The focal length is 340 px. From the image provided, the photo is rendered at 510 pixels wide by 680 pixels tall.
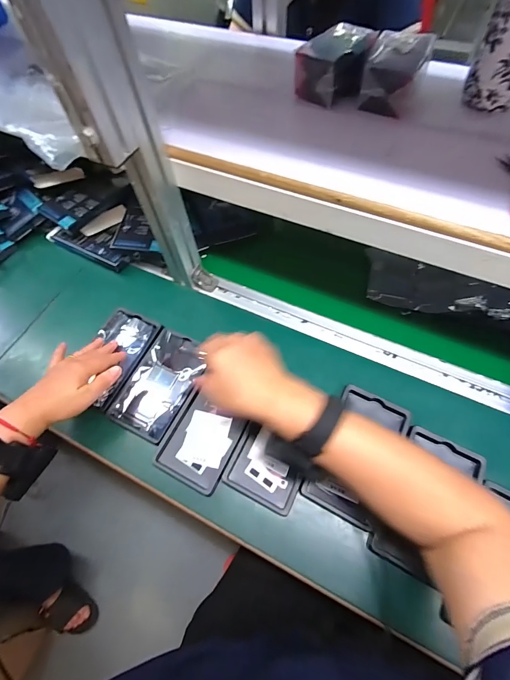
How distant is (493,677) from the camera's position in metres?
0.20

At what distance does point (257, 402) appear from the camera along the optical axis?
0.35m

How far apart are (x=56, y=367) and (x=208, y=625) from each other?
16.51 inches

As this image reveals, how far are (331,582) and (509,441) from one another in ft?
0.98

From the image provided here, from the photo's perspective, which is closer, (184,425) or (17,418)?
(17,418)

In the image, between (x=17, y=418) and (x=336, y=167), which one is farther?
(x=336, y=167)

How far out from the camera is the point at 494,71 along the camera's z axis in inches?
14.61

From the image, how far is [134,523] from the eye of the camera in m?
1.09

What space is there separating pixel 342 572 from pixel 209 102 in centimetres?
61.8

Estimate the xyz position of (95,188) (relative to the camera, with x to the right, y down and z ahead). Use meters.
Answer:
(-0.311, -0.296, 0.662)

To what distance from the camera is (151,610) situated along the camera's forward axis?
993mm

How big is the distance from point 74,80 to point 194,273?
305 mm

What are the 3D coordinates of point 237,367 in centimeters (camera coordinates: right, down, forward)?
(-1.9, 3.0, 36.3)

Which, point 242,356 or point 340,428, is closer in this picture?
point 340,428

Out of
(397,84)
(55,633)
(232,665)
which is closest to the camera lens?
(232,665)

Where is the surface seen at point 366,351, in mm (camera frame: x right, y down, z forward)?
(171, 17, 523)

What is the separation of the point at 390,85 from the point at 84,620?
1.32 m

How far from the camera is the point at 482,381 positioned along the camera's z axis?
49.0 cm

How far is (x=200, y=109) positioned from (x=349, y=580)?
2.022 feet

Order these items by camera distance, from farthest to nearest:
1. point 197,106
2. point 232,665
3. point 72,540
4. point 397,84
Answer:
point 72,540, point 197,106, point 397,84, point 232,665

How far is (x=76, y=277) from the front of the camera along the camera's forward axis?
60.7 cm

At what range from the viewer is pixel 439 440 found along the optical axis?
43.5cm

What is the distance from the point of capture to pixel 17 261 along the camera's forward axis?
2.114 feet
